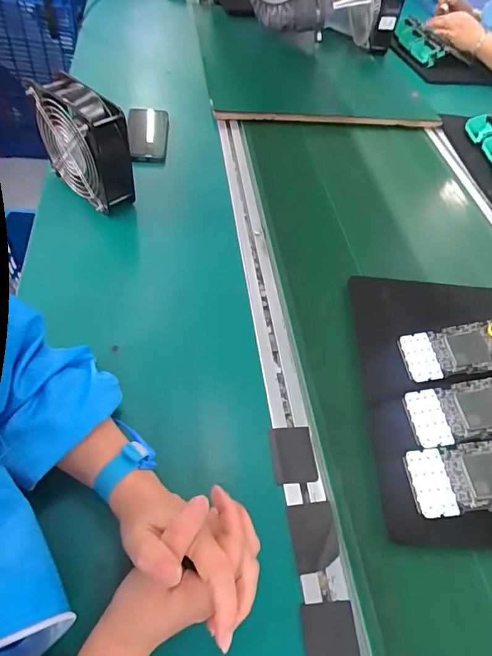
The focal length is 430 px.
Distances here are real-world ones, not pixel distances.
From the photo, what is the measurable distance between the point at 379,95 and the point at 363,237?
0.495 metres

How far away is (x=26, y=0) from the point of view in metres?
1.463

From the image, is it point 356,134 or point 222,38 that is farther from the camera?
point 222,38

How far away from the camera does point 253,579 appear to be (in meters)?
0.319

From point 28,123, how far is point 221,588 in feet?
6.679

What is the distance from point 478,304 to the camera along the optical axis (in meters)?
0.564

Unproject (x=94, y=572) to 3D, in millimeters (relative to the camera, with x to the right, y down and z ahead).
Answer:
(-131, 212, 373)

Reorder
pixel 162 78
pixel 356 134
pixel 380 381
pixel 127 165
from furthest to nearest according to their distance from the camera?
pixel 162 78 → pixel 356 134 → pixel 127 165 → pixel 380 381

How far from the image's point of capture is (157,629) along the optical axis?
0.299 m

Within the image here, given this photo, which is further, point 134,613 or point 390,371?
point 390,371

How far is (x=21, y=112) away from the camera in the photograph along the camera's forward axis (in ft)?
5.797

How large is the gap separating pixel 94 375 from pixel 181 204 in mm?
400

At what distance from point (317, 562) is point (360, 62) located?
3.701ft

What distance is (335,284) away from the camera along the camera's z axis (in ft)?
2.112

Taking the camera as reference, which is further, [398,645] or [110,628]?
[398,645]

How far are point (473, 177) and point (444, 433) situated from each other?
585 mm

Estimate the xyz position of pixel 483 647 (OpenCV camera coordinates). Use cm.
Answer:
(21.0, 28.2, 38.0)

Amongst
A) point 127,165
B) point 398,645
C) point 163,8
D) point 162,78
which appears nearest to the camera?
point 398,645

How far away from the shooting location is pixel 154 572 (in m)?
0.290

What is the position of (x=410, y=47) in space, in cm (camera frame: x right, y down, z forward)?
(44.6, -76.2, 117.0)

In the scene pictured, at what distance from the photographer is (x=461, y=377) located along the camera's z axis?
19.64 inches

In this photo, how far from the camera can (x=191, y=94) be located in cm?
100.1

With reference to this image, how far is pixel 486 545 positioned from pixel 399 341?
0.772 feet
